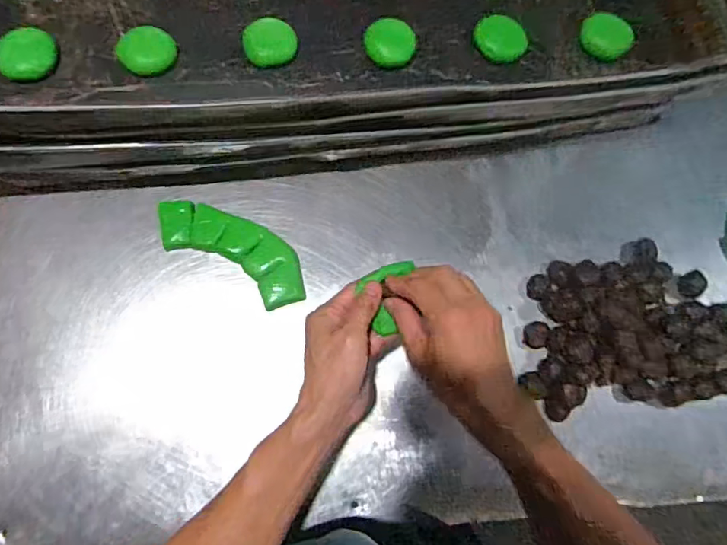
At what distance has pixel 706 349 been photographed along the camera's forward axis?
1.968 ft

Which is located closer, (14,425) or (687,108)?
(14,425)

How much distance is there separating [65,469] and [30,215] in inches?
11.01

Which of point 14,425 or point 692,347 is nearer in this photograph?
point 14,425

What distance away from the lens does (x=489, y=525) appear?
0.54 metres

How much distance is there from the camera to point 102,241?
0.57 m

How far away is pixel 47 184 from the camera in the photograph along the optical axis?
0.54 meters

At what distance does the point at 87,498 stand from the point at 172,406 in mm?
123

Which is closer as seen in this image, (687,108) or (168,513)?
(168,513)

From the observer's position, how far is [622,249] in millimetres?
624

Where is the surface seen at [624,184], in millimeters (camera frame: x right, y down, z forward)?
(306, -104, 641)

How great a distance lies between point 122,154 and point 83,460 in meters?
0.33

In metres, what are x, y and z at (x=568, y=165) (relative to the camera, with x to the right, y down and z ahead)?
(0.240, -0.127, 0.636)

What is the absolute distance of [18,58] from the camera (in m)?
0.46

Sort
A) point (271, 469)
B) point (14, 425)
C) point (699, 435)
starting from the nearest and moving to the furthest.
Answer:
point (271, 469) → point (14, 425) → point (699, 435)

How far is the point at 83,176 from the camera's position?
54.1 cm

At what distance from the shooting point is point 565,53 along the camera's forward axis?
23.12 inches

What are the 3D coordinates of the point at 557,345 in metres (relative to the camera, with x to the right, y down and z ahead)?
(0.211, 0.080, 0.594)

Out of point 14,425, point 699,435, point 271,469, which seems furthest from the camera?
point 699,435

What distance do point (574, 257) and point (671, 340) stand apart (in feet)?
0.43

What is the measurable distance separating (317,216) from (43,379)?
35.0cm

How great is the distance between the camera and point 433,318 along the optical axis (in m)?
0.39

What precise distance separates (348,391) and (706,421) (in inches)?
16.41
